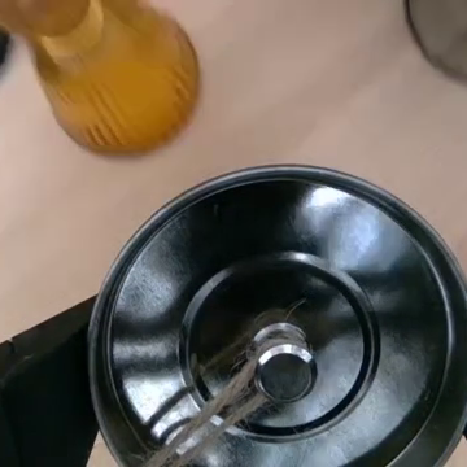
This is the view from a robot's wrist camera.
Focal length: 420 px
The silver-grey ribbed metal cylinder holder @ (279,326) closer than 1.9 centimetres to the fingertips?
Nope.
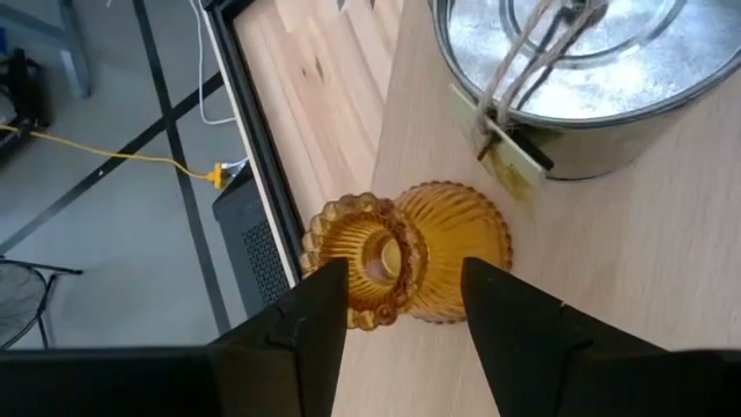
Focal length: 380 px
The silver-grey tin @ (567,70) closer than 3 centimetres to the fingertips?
Nope.
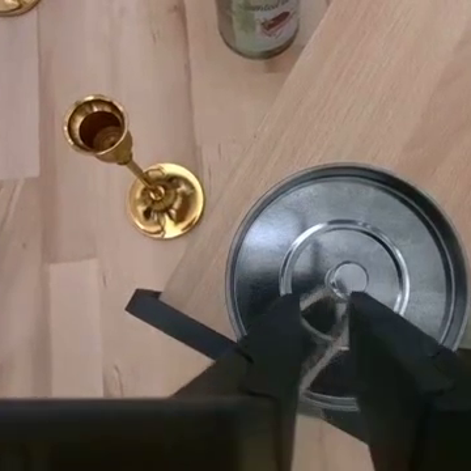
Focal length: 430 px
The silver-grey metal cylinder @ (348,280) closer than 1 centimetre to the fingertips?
Nope.
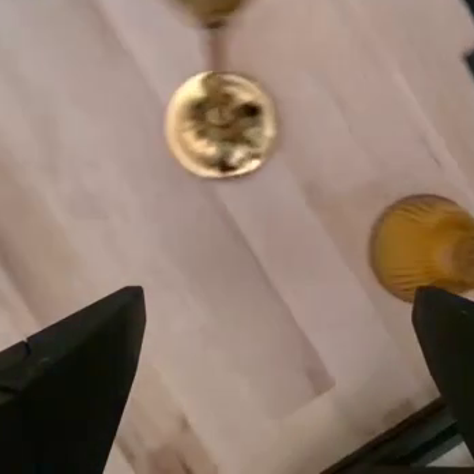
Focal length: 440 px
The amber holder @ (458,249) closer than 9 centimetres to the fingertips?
Nope.
